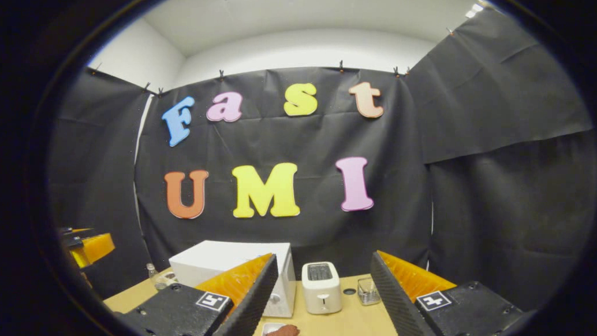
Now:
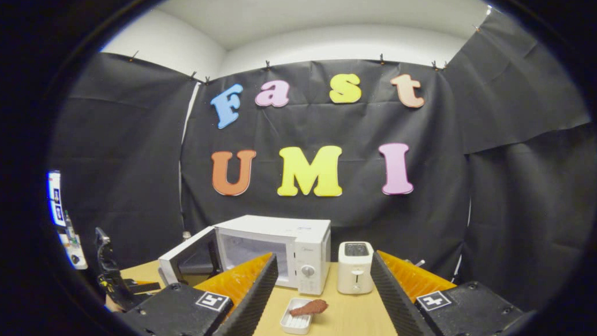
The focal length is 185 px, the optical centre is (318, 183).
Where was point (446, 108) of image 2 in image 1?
[406, 117]
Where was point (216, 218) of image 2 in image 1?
[176, 242]
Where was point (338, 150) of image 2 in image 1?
[293, 167]
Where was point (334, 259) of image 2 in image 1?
[299, 281]
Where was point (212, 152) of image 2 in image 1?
[164, 173]
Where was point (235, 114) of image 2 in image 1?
[187, 131]
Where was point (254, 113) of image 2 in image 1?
[206, 128]
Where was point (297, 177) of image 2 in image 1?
[252, 198]
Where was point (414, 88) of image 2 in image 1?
[374, 97]
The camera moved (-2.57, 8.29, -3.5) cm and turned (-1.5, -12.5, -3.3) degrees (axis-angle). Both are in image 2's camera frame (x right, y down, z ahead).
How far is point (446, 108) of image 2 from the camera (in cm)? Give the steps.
Same point in image 1: (406, 117)
Lens distortion: too large to triangulate
Depth by eye: about 85.7 cm
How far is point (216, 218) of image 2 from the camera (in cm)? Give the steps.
Same point in image 1: (176, 242)
Lens distortion: too large to triangulate
Depth by eye: about 99.9 cm
